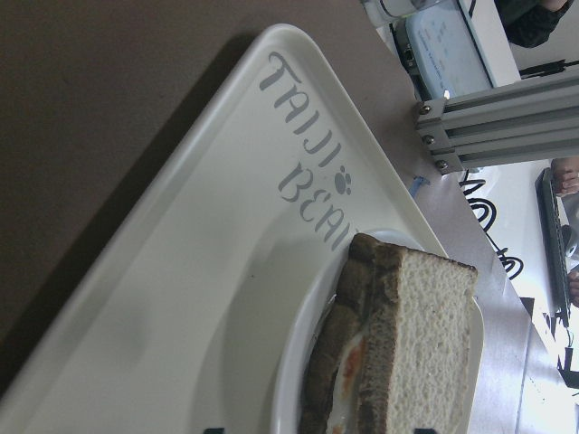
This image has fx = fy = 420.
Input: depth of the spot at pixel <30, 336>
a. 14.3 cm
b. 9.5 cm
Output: a
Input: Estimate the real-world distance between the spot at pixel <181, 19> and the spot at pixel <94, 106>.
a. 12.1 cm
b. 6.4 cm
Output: b
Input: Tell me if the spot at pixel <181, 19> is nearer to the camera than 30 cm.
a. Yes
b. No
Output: a
